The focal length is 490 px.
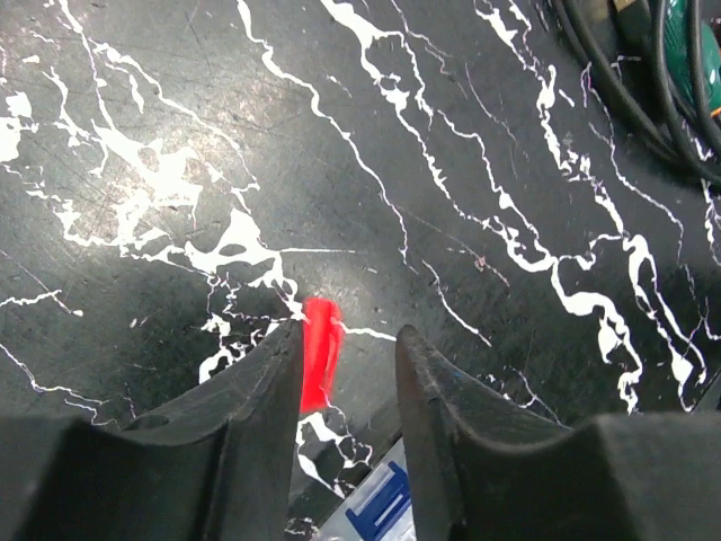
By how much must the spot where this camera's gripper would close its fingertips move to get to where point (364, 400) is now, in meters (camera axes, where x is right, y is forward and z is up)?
(0.006, 0.055, -0.036)

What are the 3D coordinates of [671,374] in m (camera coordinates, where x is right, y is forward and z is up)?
(0.178, 0.276, -0.060)

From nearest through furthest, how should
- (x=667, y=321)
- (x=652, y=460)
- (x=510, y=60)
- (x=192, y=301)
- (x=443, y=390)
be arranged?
1. (x=652, y=460)
2. (x=443, y=390)
3. (x=192, y=301)
4. (x=510, y=60)
5. (x=667, y=321)

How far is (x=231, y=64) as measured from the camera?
0.590 feet

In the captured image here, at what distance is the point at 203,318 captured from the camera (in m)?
0.18

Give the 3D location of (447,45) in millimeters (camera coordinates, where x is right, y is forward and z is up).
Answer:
(38, 214, 99)

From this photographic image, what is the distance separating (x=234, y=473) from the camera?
71 mm

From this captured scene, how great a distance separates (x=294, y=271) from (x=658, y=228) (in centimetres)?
20.6

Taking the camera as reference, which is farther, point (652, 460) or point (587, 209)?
point (587, 209)

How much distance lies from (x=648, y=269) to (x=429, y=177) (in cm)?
14.4

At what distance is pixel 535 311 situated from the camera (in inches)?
9.33

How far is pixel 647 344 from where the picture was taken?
10.53 inches

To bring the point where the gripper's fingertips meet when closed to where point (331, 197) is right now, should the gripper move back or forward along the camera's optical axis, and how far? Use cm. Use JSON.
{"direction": "forward", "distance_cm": 4.7}

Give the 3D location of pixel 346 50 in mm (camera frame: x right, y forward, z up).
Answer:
(-6, 197, 89)

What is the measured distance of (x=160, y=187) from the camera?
17.2 centimetres

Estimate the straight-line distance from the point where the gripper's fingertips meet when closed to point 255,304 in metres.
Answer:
0.05

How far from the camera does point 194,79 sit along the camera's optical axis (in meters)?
0.17

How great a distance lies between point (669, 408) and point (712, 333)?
0.177ft

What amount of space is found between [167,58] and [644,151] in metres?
0.24

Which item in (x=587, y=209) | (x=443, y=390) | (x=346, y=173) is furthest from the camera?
(x=587, y=209)

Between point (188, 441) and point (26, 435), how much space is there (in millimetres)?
29

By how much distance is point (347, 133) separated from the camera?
7.79 inches

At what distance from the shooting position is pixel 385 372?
0.682ft

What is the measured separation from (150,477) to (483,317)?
0.20 meters

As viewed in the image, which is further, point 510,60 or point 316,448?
point 510,60

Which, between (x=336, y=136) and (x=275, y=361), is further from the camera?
(x=336, y=136)

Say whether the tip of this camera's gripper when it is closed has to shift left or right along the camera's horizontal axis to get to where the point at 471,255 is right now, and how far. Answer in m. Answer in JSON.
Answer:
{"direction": "right", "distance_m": 0.054}
